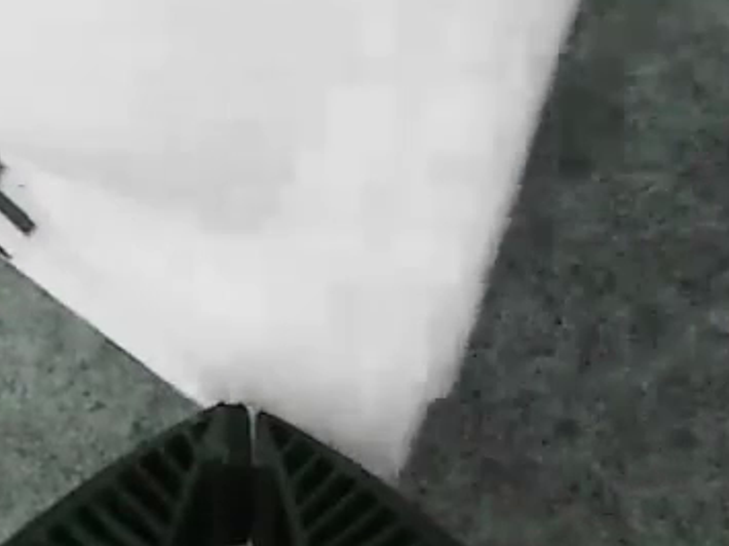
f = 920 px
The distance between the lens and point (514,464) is 0.137 m.
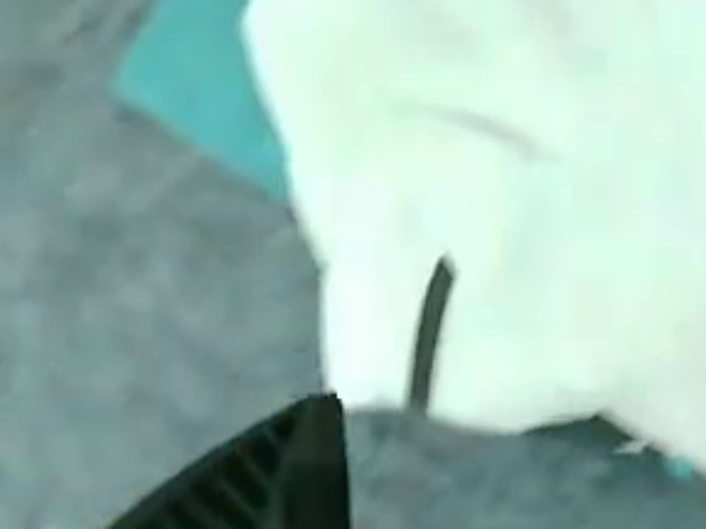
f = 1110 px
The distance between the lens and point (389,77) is 0.216 m.
